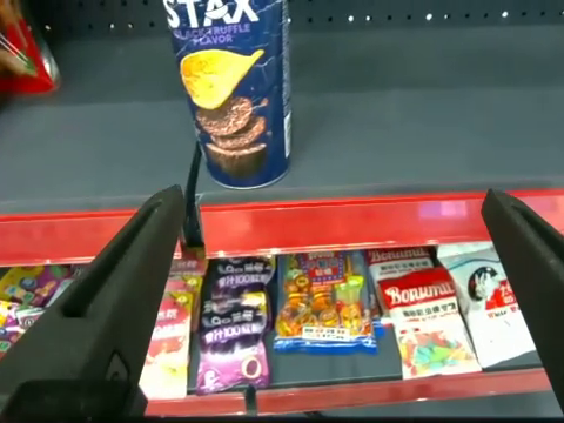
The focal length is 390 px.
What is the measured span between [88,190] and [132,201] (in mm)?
37

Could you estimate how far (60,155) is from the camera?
0.324m

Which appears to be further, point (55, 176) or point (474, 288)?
point (474, 288)

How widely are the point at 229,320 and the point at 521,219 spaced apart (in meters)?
0.571

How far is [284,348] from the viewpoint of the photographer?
1.930 feet

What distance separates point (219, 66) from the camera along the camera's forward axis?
0.220 meters

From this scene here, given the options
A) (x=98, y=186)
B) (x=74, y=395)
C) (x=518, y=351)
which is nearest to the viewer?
(x=74, y=395)

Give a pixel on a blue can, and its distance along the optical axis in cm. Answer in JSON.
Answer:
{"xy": [230, 95], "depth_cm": 23.1}

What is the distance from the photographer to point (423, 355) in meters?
0.574

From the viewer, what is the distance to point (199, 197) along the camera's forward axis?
27.8 cm

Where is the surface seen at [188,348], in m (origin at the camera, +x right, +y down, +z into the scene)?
(-0.141, 0.209, 0.594)

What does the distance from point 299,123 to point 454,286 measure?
0.442m

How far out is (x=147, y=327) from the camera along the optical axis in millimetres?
99

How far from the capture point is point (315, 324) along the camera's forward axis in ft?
1.959

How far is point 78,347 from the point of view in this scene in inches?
2.85

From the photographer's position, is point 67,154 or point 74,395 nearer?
point 74,395

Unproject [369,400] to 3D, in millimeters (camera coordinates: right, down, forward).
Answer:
(135, 290, 579)

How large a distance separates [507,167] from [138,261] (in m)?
0.283
